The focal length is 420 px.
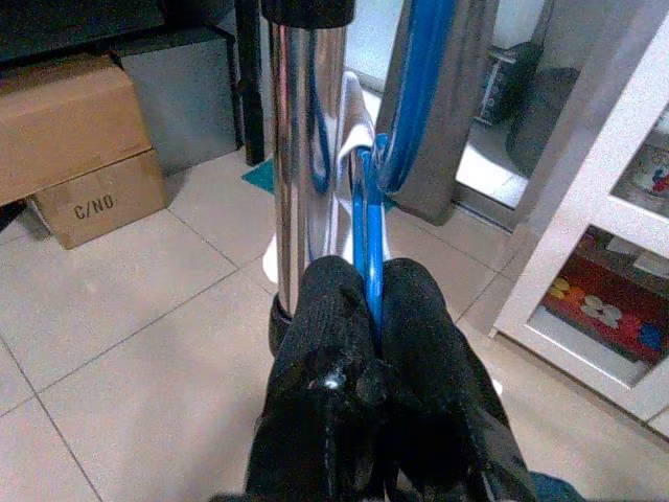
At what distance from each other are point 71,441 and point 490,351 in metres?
0.95

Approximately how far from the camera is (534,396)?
95.5 cm

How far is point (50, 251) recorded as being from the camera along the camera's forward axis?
123.5cm

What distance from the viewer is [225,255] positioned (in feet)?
4.06

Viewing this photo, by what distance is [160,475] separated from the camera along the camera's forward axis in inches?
32.22

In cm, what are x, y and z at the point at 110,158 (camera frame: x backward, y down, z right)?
(-117.7, -24.3, -62.8)

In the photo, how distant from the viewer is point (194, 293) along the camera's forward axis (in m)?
1.13

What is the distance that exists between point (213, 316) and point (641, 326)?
0.99 m

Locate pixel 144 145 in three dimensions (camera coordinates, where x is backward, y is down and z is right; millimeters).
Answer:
(-1219, -287, -550)

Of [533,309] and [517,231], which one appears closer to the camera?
[533,309]

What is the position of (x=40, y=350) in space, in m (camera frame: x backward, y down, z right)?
(-1.005, 0.252, -0.703)

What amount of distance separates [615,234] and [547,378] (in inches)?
16.36

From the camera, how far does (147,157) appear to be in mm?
1243

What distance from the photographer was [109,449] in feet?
2.79

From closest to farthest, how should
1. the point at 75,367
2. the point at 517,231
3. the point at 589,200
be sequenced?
the point at 589,200
the point at 75,367
the point at 517,231

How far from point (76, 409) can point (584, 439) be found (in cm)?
108.6

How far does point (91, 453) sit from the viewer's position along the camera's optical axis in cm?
84.7

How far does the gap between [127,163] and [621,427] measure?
140.5 centimetres

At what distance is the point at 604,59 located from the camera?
931 millimetres

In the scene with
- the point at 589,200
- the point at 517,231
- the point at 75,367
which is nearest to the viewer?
the point at 589,200

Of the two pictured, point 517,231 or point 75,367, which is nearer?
point 75,367

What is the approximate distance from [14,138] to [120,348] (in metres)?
0.56
